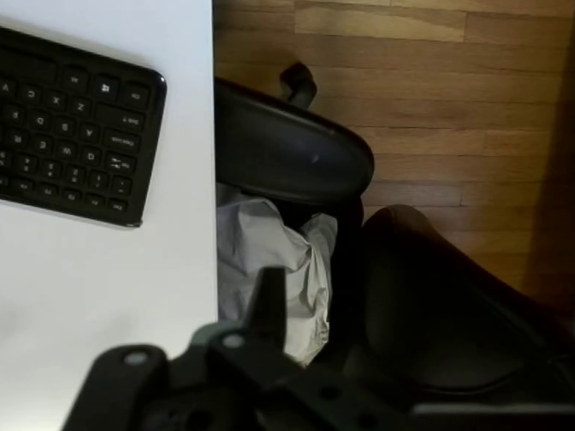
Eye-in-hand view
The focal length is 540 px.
Which of the spot at pixel (393, 190) and the spot at pixel (259, 346) is at the greater distance from the camera? the spot at pixel (393, 190)
Where along the depth axis is the spot at pixel (22, 45), counting from the camera? 44.9 cm
Of the spot at pixel (412, 169) and the spot at pixel (107, 325), which sits deeper in the scene? the spot at pixel (412, 169)
In this picture, how far from the camera is the spot at pixel (342, 41)? 115.5 cm
The spot at pixel (3, 158) closer than 70 cm to the lens? (Y/N) Y
Measure how far the spot at pixel (412, 169) and the spot at pixel (107, 325) are from each other. 88.8 cm
